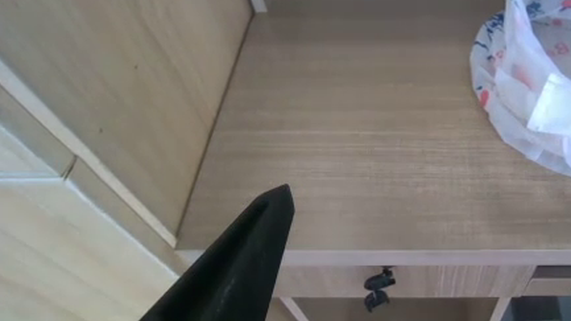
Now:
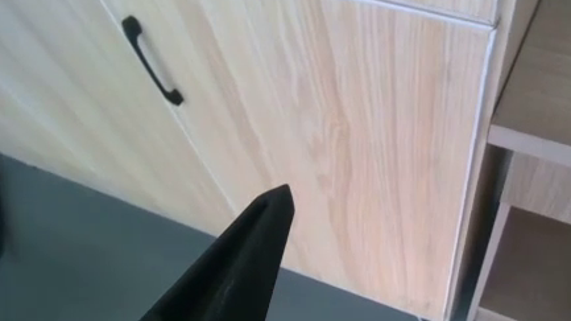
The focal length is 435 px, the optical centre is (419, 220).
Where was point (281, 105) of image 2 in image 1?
out of view
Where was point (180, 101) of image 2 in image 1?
out of view
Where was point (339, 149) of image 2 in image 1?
[44, 310]
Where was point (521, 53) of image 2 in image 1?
[210, 143]
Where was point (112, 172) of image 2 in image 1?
out of view
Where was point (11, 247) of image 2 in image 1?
out of view
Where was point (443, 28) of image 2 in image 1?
[5, 194]
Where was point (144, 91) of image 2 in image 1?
out of view
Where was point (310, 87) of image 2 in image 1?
out of view
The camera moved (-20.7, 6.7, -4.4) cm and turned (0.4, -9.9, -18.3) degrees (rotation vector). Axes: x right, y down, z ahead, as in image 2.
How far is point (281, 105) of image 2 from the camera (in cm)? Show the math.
Same point in image 1: out of view, so can't triangulate
Depth ~ 49.9 cm
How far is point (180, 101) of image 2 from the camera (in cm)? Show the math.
Same point in image 1: out of view, so can't triangulate
Depth ~ 56.4 cm
